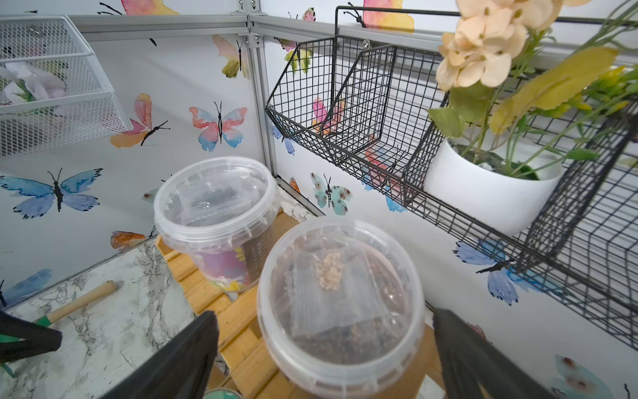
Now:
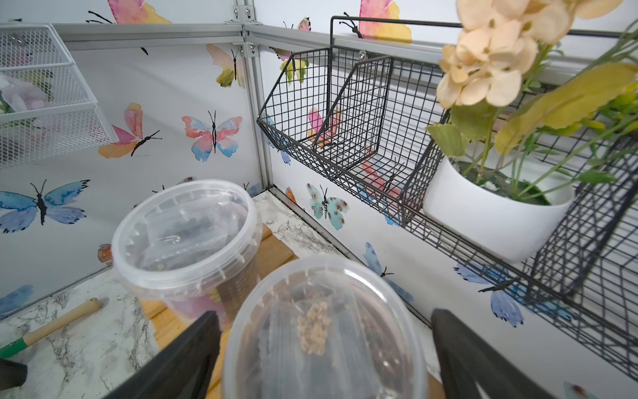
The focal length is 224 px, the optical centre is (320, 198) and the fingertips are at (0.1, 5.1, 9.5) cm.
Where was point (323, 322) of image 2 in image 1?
[337, 267]
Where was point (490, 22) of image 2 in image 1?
[485, 10]
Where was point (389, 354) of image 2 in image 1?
[394, 291]
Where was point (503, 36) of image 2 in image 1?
[496, 22]
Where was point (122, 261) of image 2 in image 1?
[163, 220]
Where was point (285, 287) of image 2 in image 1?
[303, 241]
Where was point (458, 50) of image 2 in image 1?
[456, 37]
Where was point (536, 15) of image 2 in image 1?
[525, 3]
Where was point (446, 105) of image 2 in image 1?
[445, 87]
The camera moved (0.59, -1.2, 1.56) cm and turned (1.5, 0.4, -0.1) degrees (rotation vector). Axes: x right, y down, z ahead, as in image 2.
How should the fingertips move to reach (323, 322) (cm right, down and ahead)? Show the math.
Same point in image 1: (337, 267)
Lens distortion: small
With the camera's turn undone = (337, 267) rotated by (-1.5, -0.4, 0.1) degrees = (335, 273)
Shift in y = 273 − 322 = -49 px
Pixels from centre = 273 − 198 = 75 px
Depth = (focal length × move down − pixels from centre × move ahead) / shift = (224 × (-1.2) − 75 × 1.56) / (-49) = (-268.8 − 117) / (-49) = -385.8 / (-49) = 7.9 cm
Right of the camera ≈ 0.1 cm
Down from the camera ≈ 4.1 cm
Offset = (right, down, depth) − fingertips = (0.1, 4.1, 7.9) − (0.1, 5.1, 9.5) = (0.0, -1.0, -1.6) cm
Between the fingers? maybe
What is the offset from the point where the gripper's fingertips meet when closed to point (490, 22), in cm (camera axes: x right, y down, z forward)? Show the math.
Same point in image 1: (485, 10)
Lens distortion: small, but non-square pixels can throw off triangulation
Depth ≈ 12.0 cm
Right of the camera ≈ 9.2 cm
Down from the camera ≈ -8.8 cm
Offset = (right, down, depth) − fingertips = (9.2, -8.8, 12.0) − (0.1, 5.1, 9.5) = (9.1, -13.9, 2.5) cm
Between the fingers? no
